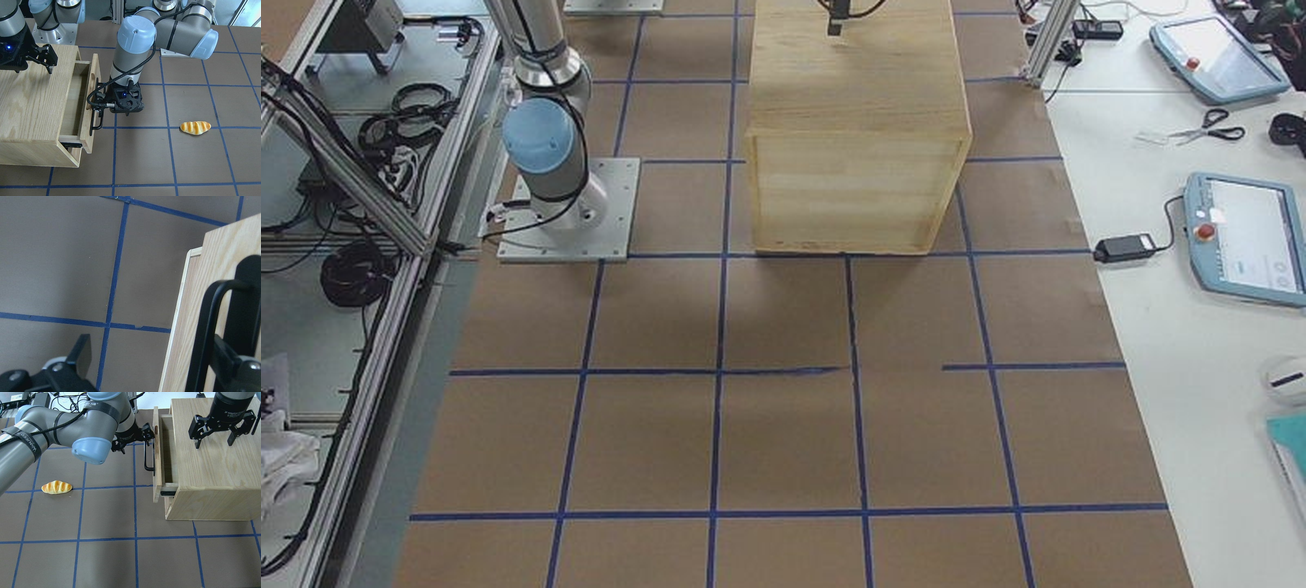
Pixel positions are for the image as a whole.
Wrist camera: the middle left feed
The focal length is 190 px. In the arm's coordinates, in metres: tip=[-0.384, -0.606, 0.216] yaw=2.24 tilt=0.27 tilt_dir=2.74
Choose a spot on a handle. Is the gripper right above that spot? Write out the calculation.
Handle: at (201, 342)
Going straight down, the gripper lands at: (116, 305)
Offset right in the picture ≈ 0.029 m
Offset up in the picture ≈ 0.006 m (as if seen from straight overhead; perspective puts the point's pixel below the landing spot)
Picture right, in the arm's axes = (cos(yaw), sin(yaw)) = (cos(2.24), sin(2.24)) = (-0.620, 0.784)
Picture up, in the arm's axes = (-sin(yaw), cos(yaw)) = (-0.784, -0.620)
Move = offset right × picture right + offset up × picture up = 0.029 × (-0.620, 0.784) + 0.006 × (-0.784, -0.620) = (-0.023, 0.019) m
Target = tip + move = (-0.384, -0.606) + (-0.023, 0.019) = (-0.407, -0.587) m
Length of the move = √((-0.023)² + 0.019²) = 0.030 m
Lined up (within 0.02 m)? 0.030 ≥ 0.02, so no
